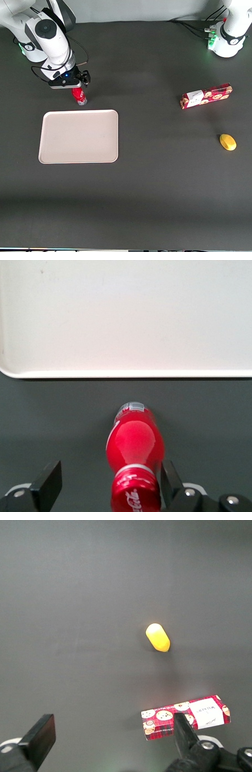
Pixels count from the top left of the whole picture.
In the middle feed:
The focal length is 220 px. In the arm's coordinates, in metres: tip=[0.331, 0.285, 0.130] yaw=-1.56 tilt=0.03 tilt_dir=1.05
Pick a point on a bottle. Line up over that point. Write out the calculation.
Bottle: pixel (135, 447)
Where the gripper would land: (109, 461)
Gap right in the picture: about 0.020 m
Gap up in the picture: about 0.012 m
Picture right, in the arm's axes = (cos(yaw), sin(yaw)) = (cos(-1.56), sin(-1.56)) = (0.011, -1.000)
Picture up, in the arm's axes = (-sin(yaw), cos(yaw)) = (1.000, 0.011)
Move = gap right * picture right + gap up * picture up = 0.020 * (0.011, -1.000) + 0.012 * (1.000, 0.011) = (0.012, -0.020) m
Target = tip + move = (0.331, 0.285) + (0.012, -0.020) = (0.343, 0.265) m
Length of the move = sqrt(0.012^2 + (-0.020)^2) = 0.023 m
Lined up before moving (within 0.02 m)? 0.023 >= 0.02, so no
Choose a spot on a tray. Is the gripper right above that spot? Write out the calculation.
Tray: pixel (136, 316)
Where the gripper would land: (109, 461)
Gap right in the picture: about 0.027 m
Gap up in the picture: about 0.139 m
Picture right, in the arm's axes = (cos(yaw), sin(yaw)) = (cos(-1.56), sin(-1.56)) = (0.011, -1.000)
Picture up, in the arm's axes = (-sin(yaw), cos(yaw)) = (1.000, 0.011)
Move = gap right * picture right + gap up * picture up = 0.027 * (0.011, -1.000) + 0.139 * (1.000, 0.011) = (0.139, -0.025) m
Target = tip + move = (0.331, 0.285) + (0.139, -0.025) = (0.470, 0.260) m
Length of the move = sqrt(0.139^2 + (-0.025)^2) = 0.141 m
Lined up (within 0.02 m)? 0.141 >= 0.02, so no
